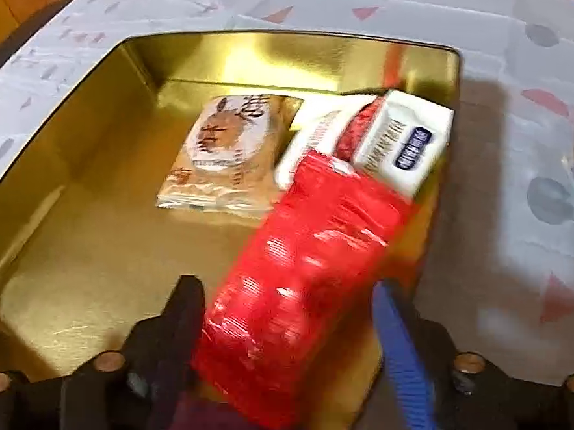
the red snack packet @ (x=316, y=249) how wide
5.0 cm
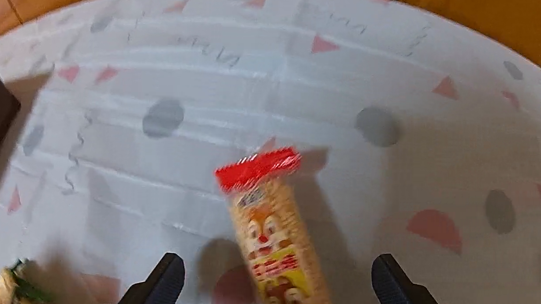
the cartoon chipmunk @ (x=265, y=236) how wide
1.6 cm
